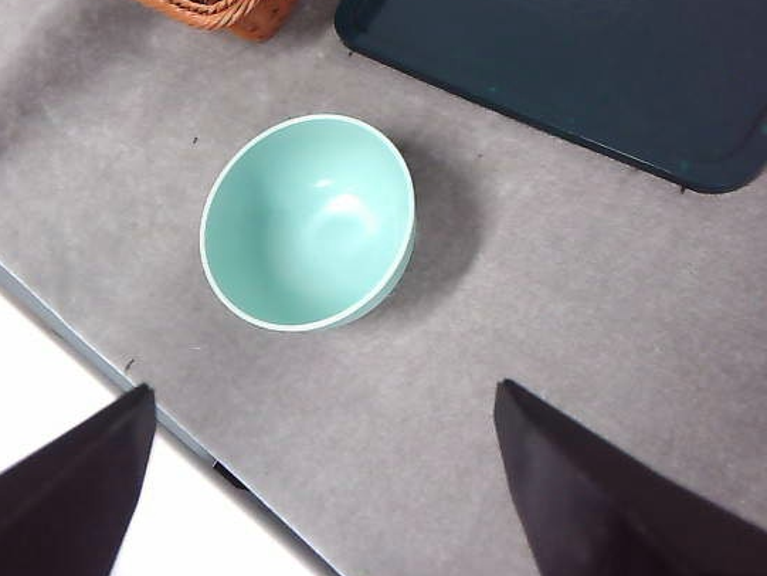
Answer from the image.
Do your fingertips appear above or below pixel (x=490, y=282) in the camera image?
The fingertips appear below pixel (x=490, y=282) in the camera image.

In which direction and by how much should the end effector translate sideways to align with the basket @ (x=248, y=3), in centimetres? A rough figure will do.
The side-to-side move that centers the gripper on the basket is 5 cm to the left.

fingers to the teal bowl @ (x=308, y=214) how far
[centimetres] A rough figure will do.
The distance from the fingertips to the teal bowl is 27 cm.

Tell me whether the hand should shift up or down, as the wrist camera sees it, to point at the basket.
Judging by the wrist camera, the tool tip reaches alignment with the basket by moving up.

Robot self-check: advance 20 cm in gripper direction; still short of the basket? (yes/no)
yes

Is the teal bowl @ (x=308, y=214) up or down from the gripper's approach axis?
In the gripper frame, pointing straight at the teal bowl @ (x=308, y=214) requires the gripper to move down.

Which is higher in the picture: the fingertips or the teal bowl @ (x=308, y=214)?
The teal bowl @ (x=308, y=214) is higher in the picture.

